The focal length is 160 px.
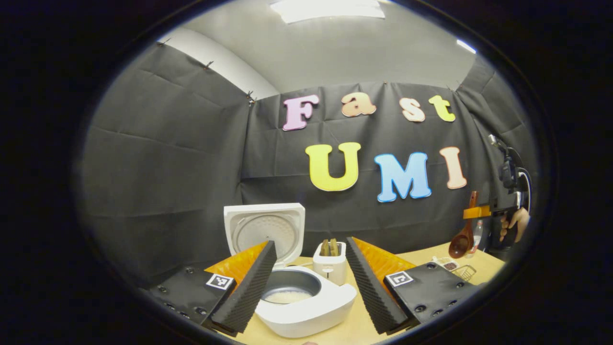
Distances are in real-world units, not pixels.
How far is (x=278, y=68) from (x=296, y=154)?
246.0 centimetres

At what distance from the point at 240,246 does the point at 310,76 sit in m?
3.213

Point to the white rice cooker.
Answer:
(306, 306)

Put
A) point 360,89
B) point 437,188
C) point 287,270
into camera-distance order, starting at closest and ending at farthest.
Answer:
1. point 287,270
2. point 437,188
3. point 360,89

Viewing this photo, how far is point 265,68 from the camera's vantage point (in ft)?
7.122

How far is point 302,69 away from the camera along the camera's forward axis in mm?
2225

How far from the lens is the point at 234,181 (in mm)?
1079

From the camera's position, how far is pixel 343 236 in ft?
2.794

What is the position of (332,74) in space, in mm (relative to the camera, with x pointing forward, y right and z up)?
(2297, 496, 2170)

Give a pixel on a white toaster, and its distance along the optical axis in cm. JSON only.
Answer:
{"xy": [329, 262], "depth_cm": 45.2}

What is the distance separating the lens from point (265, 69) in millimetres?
2188

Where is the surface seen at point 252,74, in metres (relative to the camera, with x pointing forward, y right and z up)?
(2.076, -0.991, 2.080)

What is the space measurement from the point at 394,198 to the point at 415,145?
1.391 feet

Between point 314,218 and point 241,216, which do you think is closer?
point 241,216

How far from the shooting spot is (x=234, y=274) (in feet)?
0.251

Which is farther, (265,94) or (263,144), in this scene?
(265,94)

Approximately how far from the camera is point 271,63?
2.035 m

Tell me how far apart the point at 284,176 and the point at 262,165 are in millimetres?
221

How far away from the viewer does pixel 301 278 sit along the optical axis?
0.419m
